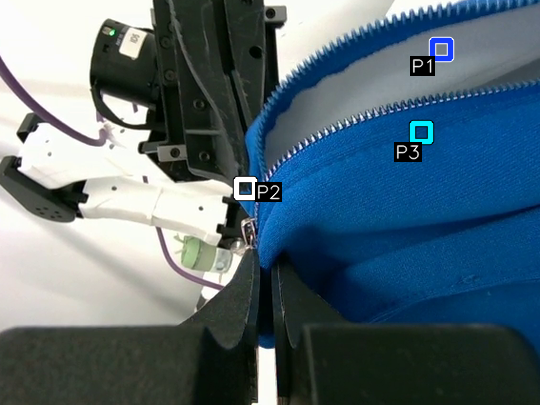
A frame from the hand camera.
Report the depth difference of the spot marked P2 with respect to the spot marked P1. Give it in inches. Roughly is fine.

2 inches

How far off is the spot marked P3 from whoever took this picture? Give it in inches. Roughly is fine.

4 inches

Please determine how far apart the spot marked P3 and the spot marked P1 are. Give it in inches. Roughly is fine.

1 inch

